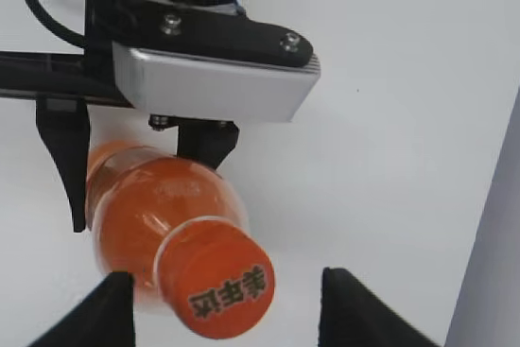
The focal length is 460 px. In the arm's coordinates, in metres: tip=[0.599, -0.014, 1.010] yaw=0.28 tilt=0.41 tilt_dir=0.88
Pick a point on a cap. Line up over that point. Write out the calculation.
Cap: pixel (216, 287)
Where the gripper would land: (230, 305)
Offset right in the picture: about -0.004 m
Offset up in the picture: about 0.005 m
Picture right, in the arm's axes = (cos(yaw), sin(yaw)) = (cos(0.28), sin(0.28)) = (0.961, 0.276)
Picture up, in the arm's axes = (-sin(yaw), cos(yaw)) = (-0.276, 0.961)
Move = offset right * picture right + offset up * picture up = -0.004 * (0.961, 0.276) + 0.005 * (-0.276, 0.961) = (-0.005, 0.004) m
Goal = tip + move = (0.599, -0.014) + (-0.005, 0.004) = (0.594, -0.010) m
Length of the move = sqrt((-0.005)^2 + 0.004^2) = 0.006 m
Already lined up (within 0.02 m)? 0.006 < 0.02, so yes
